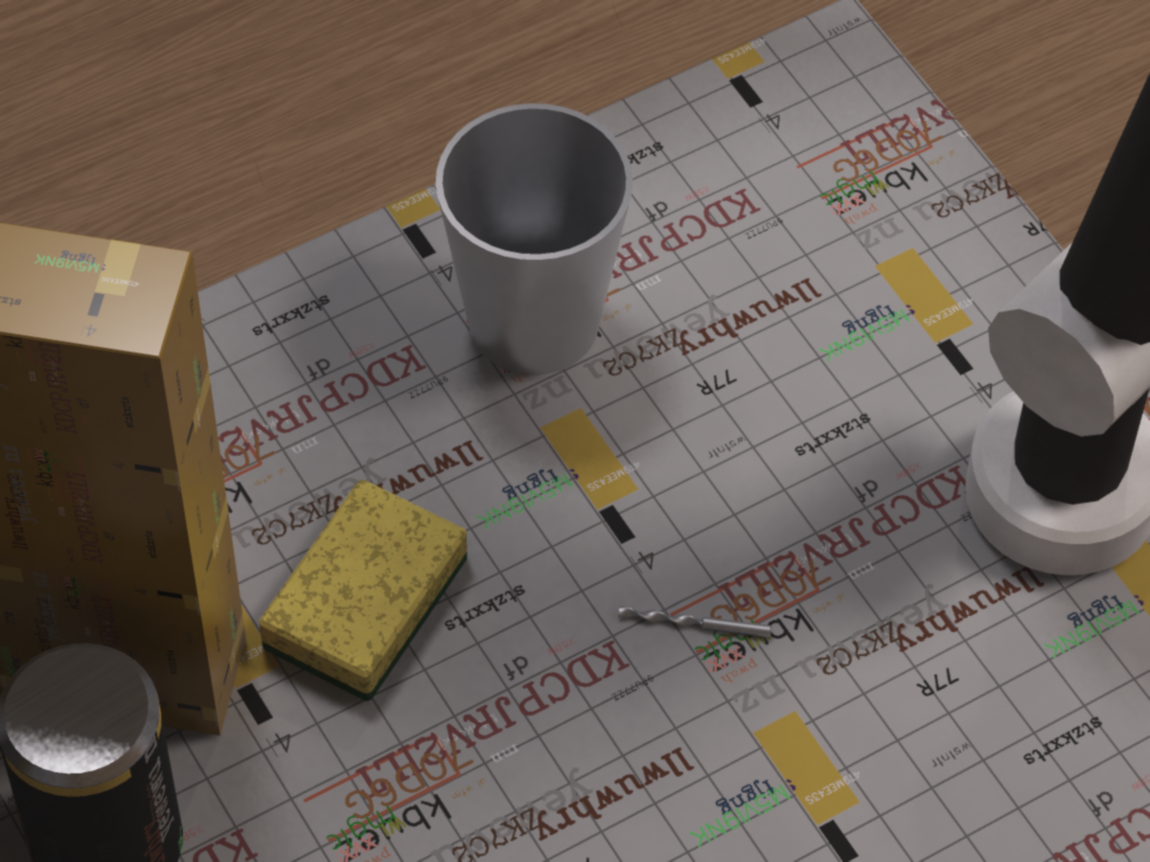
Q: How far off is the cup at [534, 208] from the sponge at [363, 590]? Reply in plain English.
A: About 21cm.
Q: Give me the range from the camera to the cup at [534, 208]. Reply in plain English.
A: Depth: 160cm.
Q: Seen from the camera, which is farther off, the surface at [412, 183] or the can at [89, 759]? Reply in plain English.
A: My answer is the surface at [412, 183].
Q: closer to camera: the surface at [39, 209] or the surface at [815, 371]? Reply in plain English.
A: That's the surface at [815, 371].
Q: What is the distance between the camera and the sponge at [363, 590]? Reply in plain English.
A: Roughly 151cm.
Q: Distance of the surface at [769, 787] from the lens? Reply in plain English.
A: About 148cm from the camera.
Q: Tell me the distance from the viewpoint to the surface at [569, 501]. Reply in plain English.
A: 157cm, roughly.
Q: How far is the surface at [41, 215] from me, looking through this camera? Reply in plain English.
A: That's 248cm.
